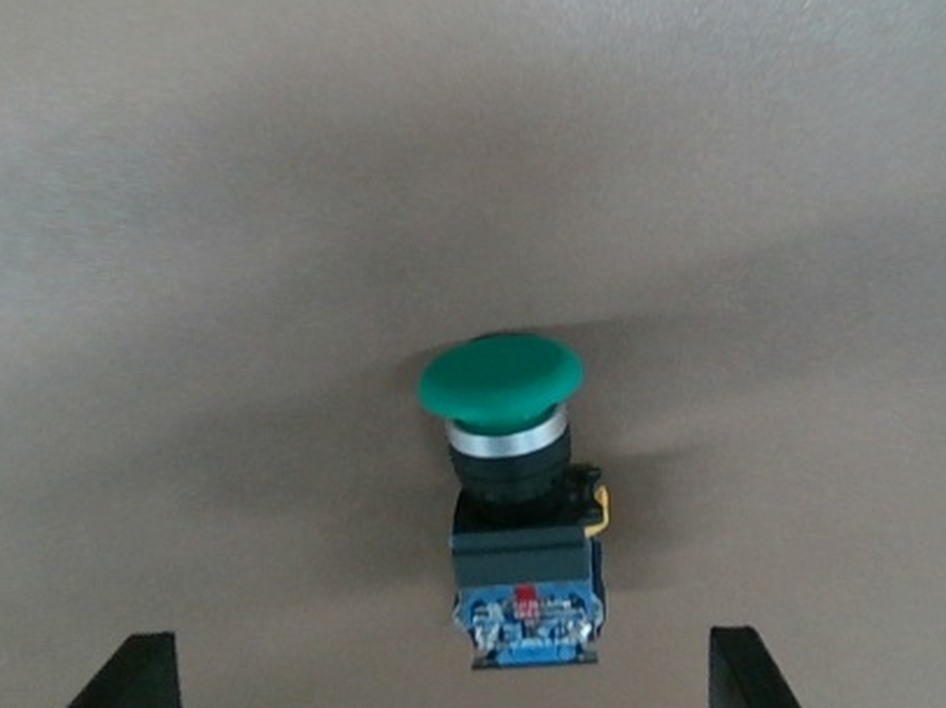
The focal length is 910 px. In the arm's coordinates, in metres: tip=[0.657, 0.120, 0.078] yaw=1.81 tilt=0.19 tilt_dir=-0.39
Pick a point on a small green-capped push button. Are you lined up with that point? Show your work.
Small green-capped push button: pixel (502, 383)
Where the gripper would land: (484, 500)
Offset right in the image ~ 0.005 m
Offset up in the image ~ 0.029 m
Image right, in the arm's axes = (cos(yaw), sin(yaw)) = (cos(1.81), sin(1.81)) = (-0.237, 0.972)
Image up, in the arm's axes = (-sin(yaw), cos(yaw)) = (-0.972, -0.237)
Move = offset right * image right + offset up * image up = 0.005 * (-0.237, 0.972) + 0.029 * (-0.972, -0.237) = (-0.029, -0.002) m
Target = tip + move = (0.657, 0.120) + (-0.029, -0.002) = (0.628, 0.118) m
Distance to move = sqrt((-0.029)**2 + (-0.002)**2) = 0.029 m
Lined up (within 0.02 m)? 0.029 >= 0.02, so no
